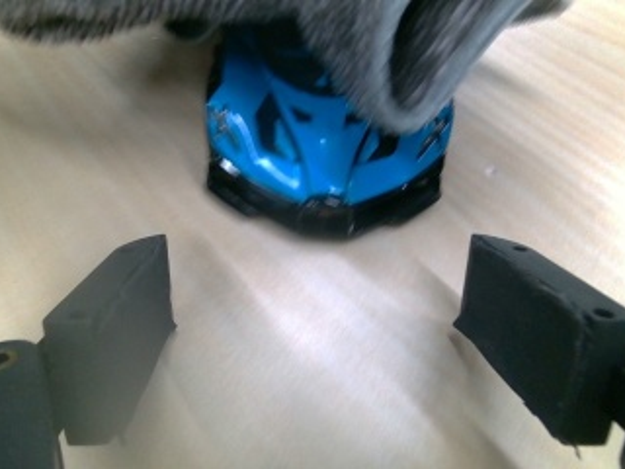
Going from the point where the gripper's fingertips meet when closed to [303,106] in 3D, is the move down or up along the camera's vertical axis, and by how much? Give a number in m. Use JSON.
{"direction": "up", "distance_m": 0.039}

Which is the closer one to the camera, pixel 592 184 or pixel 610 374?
pixel 610 374

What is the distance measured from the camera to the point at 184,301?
105mm

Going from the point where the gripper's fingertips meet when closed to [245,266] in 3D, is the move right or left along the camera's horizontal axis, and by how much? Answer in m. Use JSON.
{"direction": "left", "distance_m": 0.018}

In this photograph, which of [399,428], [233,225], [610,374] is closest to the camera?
[610,374]

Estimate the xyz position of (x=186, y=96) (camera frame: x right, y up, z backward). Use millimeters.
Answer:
(-43, 47, -143)

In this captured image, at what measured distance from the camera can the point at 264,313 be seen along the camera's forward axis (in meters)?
0.106

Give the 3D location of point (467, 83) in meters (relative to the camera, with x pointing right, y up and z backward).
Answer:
(0.055, 0.054, -0.155)

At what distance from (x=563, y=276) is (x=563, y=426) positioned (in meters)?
0.023

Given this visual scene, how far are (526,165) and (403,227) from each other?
48 millimetres

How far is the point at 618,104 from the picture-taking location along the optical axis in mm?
154

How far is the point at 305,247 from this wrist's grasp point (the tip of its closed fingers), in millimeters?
5

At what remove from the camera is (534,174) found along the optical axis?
0.444 ft

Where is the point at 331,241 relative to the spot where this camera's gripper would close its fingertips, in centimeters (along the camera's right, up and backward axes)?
(0.5, 0.5, -0.5)

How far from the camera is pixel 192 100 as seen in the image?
14.2cm

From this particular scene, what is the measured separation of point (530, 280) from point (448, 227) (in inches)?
2.02

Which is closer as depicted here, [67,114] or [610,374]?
[610,374]

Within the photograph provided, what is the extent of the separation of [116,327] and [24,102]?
11.7 cm

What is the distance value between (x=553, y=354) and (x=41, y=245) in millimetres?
120

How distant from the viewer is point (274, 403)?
9.5cm

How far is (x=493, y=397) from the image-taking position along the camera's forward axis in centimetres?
10.0

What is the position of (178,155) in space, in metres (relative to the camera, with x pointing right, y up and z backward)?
(-0.042, 0.025, -0.129)

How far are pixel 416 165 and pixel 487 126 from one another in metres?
0.046

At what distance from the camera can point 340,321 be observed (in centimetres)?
10.6

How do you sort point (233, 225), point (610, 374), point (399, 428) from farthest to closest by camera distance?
point (233, 225)
point (399, 428)
point (610, 374)

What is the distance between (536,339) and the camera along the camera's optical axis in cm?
7.1

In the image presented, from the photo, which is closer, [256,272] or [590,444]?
[590,444]
